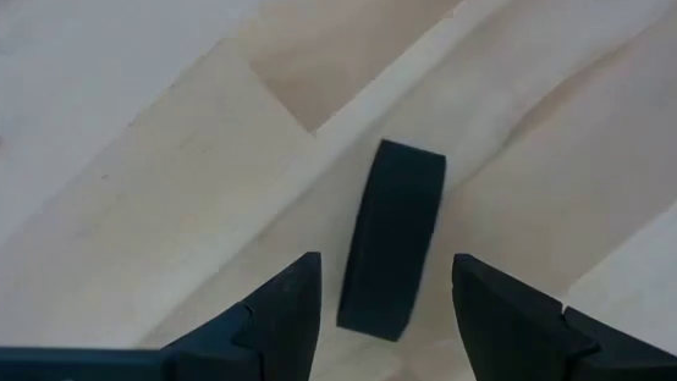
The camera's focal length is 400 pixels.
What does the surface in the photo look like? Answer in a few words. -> Pale, wood-like planks
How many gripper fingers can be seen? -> Two gripper fingers can be seen.
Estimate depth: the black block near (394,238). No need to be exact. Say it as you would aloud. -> five inches
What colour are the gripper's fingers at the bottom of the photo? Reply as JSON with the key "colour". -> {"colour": "black"}
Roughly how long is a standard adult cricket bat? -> A standard adult cricket bat is a little under one metre long.
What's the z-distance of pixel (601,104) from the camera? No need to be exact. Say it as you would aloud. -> five inches
